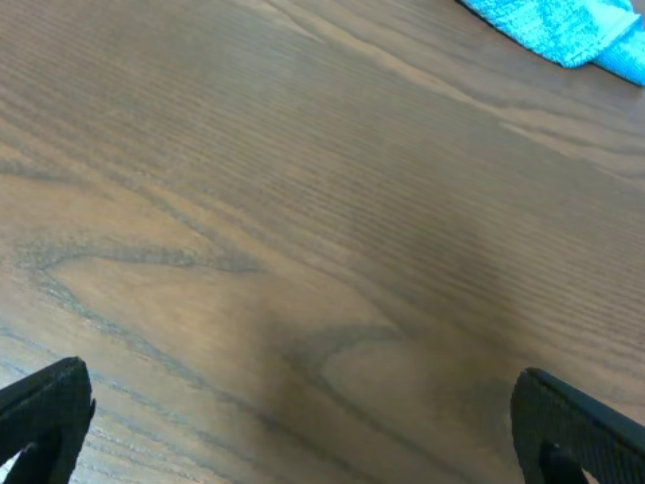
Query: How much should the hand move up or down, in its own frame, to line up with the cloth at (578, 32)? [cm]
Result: Move the gripper 7.9cm up.
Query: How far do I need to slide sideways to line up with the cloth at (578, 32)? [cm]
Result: Just about 22.1cm to the right.
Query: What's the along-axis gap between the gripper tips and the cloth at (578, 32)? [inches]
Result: I'd say 12.3in.
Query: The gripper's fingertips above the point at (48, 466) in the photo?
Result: Yes.
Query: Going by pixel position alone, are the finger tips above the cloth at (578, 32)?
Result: No.
